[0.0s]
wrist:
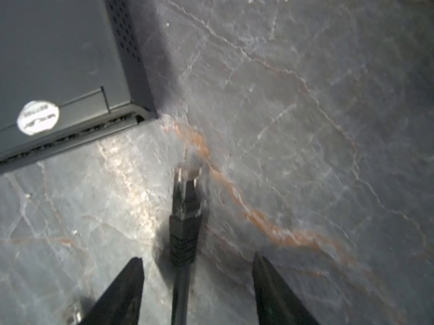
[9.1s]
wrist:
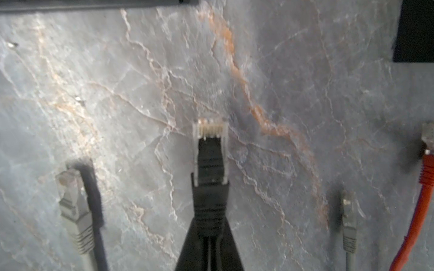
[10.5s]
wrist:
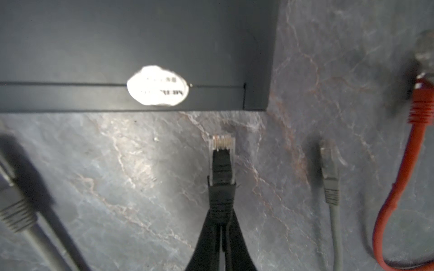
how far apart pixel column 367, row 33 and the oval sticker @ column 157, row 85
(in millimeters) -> 117 millimetres
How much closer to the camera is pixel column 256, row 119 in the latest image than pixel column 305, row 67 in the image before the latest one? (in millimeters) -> 29 millimetres
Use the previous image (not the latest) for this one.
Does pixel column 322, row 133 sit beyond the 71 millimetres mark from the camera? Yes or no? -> yes
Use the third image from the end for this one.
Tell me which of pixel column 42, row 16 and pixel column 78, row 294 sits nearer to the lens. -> pixel column 42, row 16
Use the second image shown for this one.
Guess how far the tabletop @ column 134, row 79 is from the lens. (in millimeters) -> 99 millimetres
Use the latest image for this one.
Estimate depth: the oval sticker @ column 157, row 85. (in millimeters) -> 55 millimetres
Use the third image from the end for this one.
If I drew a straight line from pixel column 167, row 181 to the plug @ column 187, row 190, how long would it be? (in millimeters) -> 17 millimetres
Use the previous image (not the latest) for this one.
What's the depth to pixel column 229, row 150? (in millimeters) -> 127 millimetres
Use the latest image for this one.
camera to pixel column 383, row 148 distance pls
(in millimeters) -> 115 millimetres
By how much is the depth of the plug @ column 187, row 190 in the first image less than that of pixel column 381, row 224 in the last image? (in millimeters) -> 36 millimetres
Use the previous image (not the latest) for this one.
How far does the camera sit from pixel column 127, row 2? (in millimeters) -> 79 millimetres
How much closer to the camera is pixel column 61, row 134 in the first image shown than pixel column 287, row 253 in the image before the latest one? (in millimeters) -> 90 millimetres
